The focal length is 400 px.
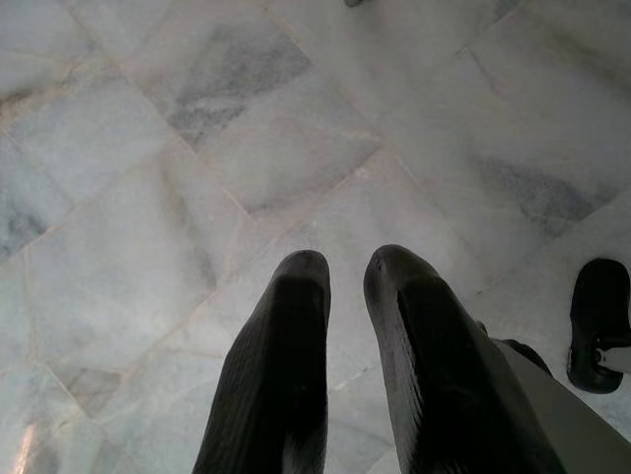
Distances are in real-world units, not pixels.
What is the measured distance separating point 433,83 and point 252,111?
0.992 ft

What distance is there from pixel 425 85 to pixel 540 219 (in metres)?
0.28

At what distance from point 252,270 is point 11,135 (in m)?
0.53

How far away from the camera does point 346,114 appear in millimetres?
665

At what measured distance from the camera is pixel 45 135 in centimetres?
74.0

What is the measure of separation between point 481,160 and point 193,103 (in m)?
0.49

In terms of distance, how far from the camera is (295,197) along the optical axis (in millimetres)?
674

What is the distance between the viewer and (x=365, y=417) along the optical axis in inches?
25.80

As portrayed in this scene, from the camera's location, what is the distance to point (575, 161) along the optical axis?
2.031ft

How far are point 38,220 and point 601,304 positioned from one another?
963 millimetres

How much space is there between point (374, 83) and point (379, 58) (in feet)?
0.14

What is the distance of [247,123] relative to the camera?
2.251ft

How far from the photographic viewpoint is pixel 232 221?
2.256 feet

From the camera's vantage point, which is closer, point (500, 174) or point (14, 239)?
point (500, 174)

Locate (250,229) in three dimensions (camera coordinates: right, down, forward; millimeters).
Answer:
(-116, -15, 683)

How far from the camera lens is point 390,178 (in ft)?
2.15

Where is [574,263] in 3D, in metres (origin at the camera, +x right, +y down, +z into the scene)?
(0.392, 0.038, 0.615)

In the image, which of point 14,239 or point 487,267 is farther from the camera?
point 14,239

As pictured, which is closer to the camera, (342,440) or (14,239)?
(342,440)

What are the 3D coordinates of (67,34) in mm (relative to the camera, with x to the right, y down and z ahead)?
(-466, -379, 740)

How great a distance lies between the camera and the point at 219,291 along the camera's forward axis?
690mm
